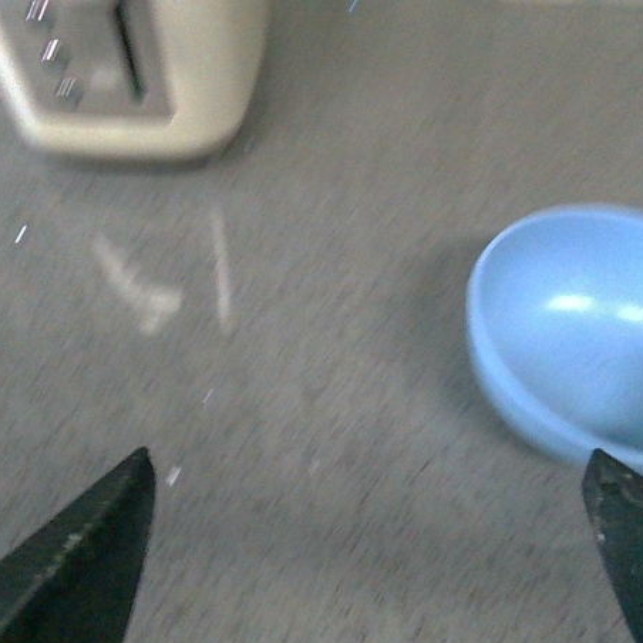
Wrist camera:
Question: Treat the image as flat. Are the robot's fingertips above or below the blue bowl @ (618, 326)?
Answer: below

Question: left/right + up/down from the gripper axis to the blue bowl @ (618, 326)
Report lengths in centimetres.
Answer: right 14.5 cm, then down 6.1 cm

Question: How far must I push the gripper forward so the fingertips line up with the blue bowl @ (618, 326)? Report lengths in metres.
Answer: roughly 0.172 m

